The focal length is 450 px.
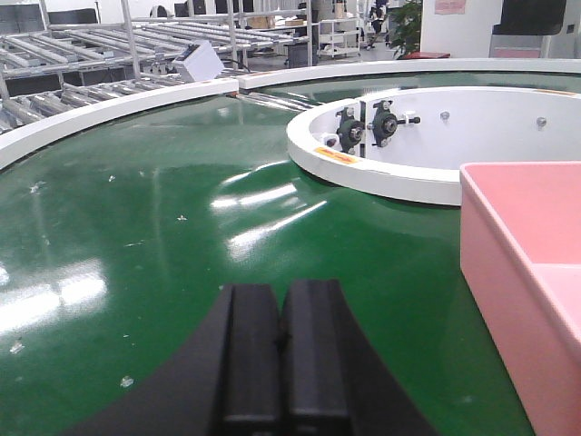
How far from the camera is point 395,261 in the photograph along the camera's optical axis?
1.482 feet

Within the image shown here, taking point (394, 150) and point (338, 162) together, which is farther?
point (394, 150)

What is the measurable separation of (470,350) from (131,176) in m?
0.564

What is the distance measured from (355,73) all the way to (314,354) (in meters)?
1.513

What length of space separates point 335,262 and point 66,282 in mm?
268

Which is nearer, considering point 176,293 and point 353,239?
point 176,293

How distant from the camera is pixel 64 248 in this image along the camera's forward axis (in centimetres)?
51.2

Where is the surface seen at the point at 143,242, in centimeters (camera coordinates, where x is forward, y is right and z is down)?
(51.5, -15.7, 5.0)

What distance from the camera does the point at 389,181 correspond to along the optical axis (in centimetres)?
56.9

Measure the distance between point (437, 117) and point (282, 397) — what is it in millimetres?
1062

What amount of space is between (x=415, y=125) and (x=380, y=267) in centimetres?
69.2

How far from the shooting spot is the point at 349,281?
425mm

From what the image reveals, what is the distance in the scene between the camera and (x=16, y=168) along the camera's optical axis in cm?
78.8

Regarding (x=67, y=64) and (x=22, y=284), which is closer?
(x=22, y=284)

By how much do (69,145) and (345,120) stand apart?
56.6 cm

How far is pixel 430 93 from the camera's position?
1.039 m

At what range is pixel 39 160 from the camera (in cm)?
82.8

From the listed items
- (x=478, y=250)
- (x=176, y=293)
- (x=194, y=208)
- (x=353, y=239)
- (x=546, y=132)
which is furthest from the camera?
(x=546, y=132)

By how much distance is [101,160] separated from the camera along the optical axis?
2.660ft

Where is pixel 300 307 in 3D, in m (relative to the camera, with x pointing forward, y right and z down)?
(0.104, 0.005, 0.025)

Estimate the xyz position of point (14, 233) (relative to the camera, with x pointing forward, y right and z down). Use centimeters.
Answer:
(55.1, -32.5, 4.3)

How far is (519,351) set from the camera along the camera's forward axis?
0.948 feet

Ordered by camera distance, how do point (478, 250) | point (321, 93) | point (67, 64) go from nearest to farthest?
point (478, 250) < point (321, 93) < point (67, 64)
